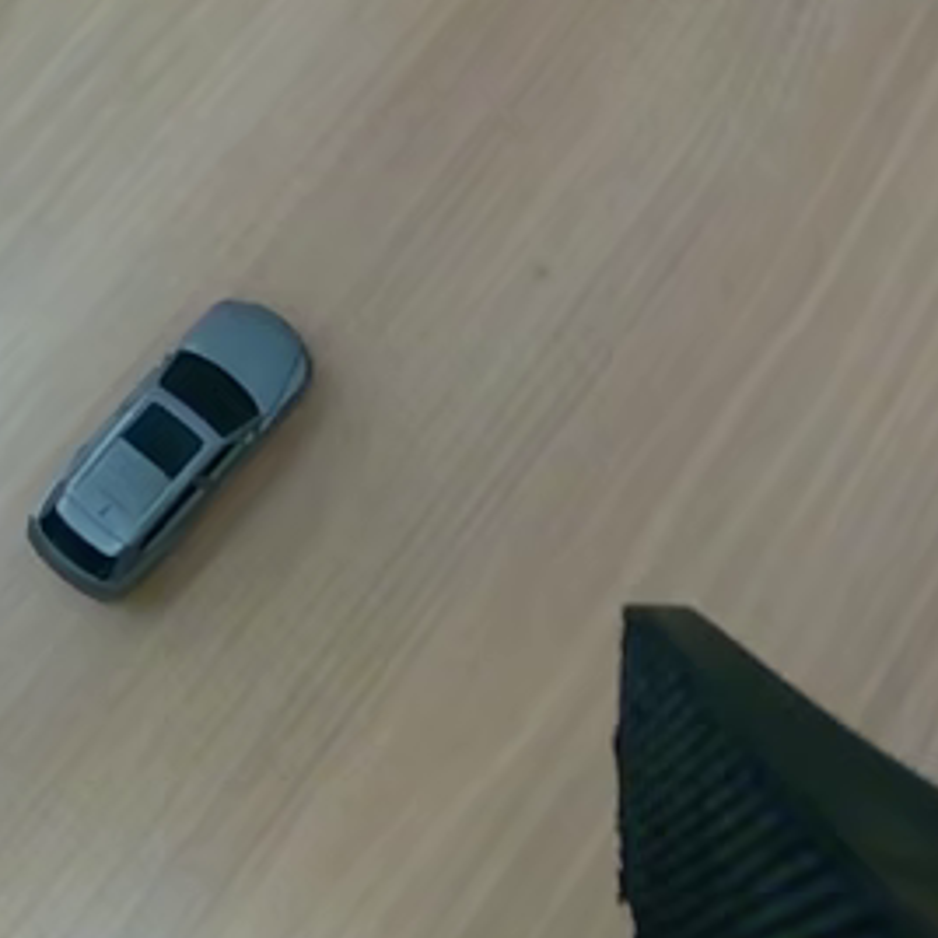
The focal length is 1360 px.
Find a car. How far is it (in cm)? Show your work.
Pixel: (222, 390)
Opposite edges: (60, 575), (278, 319)
Size in the image = sqrt((278 - 60)^2 + (575 - 319)^2) = 336 px
Real size: about 6.7 cm
Depth = focal length * real size / size in the image = 1360 * 6.7 / 336 = 27.1 cm
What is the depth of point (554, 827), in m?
0.266
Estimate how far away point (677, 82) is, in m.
0.325
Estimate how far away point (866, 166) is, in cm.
31.9
